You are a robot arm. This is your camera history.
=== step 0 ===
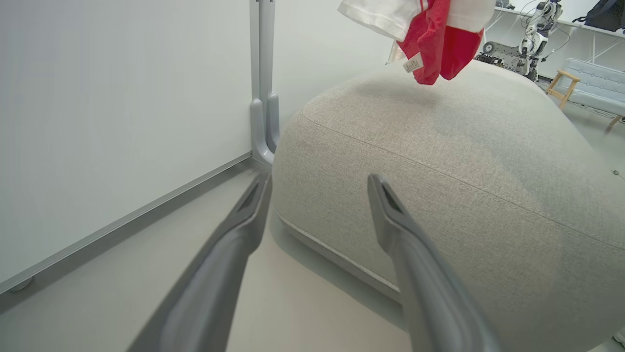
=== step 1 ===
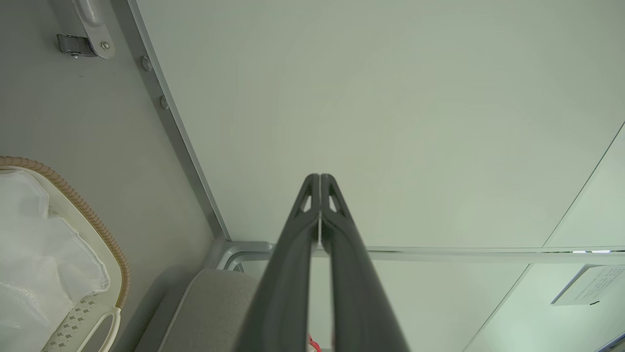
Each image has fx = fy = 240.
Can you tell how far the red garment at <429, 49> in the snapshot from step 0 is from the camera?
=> The z-distance from the camera to the red garment at <429, 49> in the snapshot from step 0 is 13.7 in.
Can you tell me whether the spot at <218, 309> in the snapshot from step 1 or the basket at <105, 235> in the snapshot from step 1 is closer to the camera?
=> Weighing the spot at <218, 309> in the snapshot from step 1 against the basket at <105, 235> in the snapshot from step 1 for camera distance, the nearer is the basket at <105, 235> in the snapshot from step 1.
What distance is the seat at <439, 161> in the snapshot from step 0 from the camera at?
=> The camera's distance to the seat at <439, 161> in the snapshot from step 0 comes out to 12.7 in.
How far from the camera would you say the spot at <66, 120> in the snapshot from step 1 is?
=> The distance from the camera to the spot at <66, 120> in the snapshot from step 1 is 16.8 in.
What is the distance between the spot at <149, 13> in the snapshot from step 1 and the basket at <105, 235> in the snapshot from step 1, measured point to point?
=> The spot at <149, 13> in the snapshot from step 1 and the basket at <105, 235> in the snapshot from step 1 are 18.6 in apart.
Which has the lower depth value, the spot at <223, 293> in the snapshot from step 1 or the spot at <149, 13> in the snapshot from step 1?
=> Between the spot at <223, 293> in the snapshot from step 1 and the spot at <149, 13> in the snapshot from step 1, the lens is nearest to the spot at <149, 13> in the snapshot from step 1.
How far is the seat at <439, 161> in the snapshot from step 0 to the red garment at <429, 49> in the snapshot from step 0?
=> The straight-line distance between the seat at <439, 161> in the snapshot from step 0 and the red garment at <429, 49> in the snapshot from step 0 is 6.7 in.
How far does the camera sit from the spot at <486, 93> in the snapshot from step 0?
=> The range from the camera to the spot at <486, 93> in the snapshot from step 0 is 19.8 in.
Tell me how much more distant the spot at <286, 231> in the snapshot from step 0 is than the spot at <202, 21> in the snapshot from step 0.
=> The spot at <286, 231> in the snapshot from step 0 is more remote from the camera than the spot at <202, 21> in the snapshot from step 0 by 5.9 in.
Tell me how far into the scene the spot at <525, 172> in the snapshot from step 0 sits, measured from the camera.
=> The camera sees the spot at <525, 172> in the snapshot from step 0 at a depth of 11.9 in.
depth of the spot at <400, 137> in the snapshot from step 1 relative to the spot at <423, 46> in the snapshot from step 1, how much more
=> The additional distance from the camera to the spot at <400, 137> in the snapshot from step 1, beyond the spot at <423, 46> in the snapshot from step 1, is 4.7 in.
